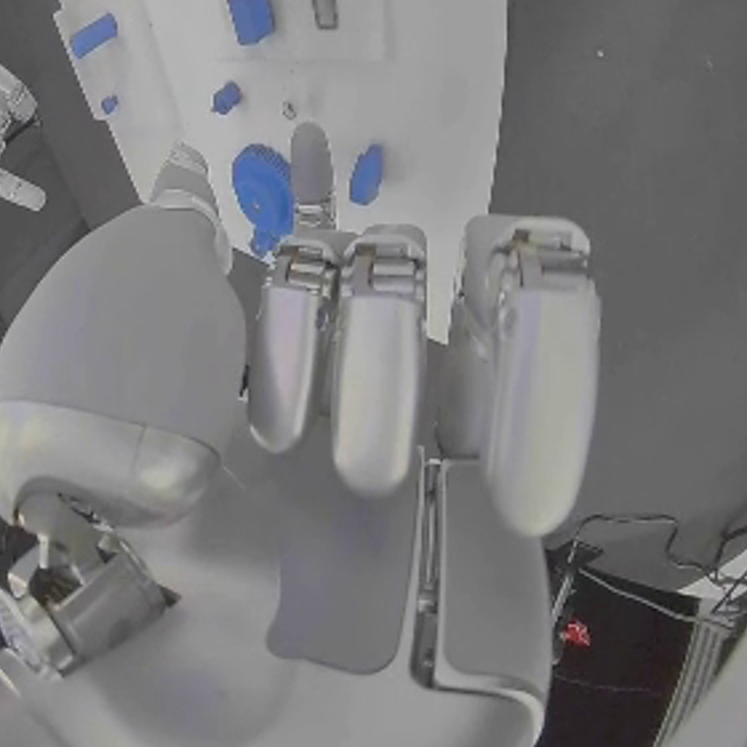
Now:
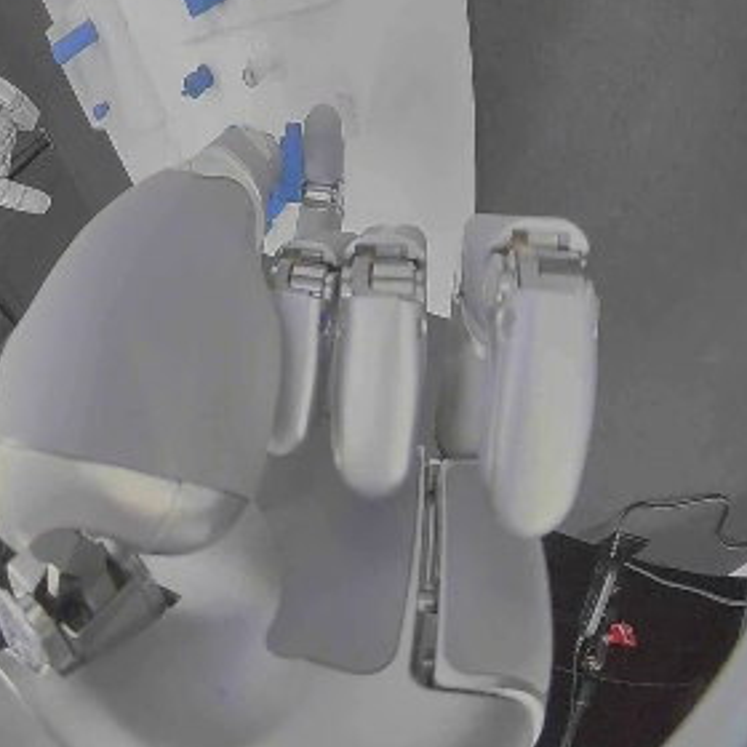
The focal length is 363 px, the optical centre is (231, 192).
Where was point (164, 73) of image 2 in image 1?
[187, 83]
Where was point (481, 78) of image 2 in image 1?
[505, 152]
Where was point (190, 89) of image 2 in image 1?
[219, 105]
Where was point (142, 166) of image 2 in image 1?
[145, 165]
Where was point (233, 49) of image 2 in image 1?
[273, 78]
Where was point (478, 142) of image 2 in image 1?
[493, 203]
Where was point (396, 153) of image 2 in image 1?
[417, 200]
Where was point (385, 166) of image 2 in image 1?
[405, 210]
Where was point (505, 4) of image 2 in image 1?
[537, 96]
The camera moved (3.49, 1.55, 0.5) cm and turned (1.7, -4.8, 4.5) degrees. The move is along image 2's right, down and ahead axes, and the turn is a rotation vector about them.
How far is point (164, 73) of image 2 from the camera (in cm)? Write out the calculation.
Match in image 1: (187, 83)
Lens distortion: too large to triangulate
Estimated depth ≈ 26.7 cm
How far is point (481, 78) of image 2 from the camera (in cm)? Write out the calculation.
Match in image 1: (505, 152)
Lens distortion: too large to triangulate
Estimated depth ≈ 12.3 cm
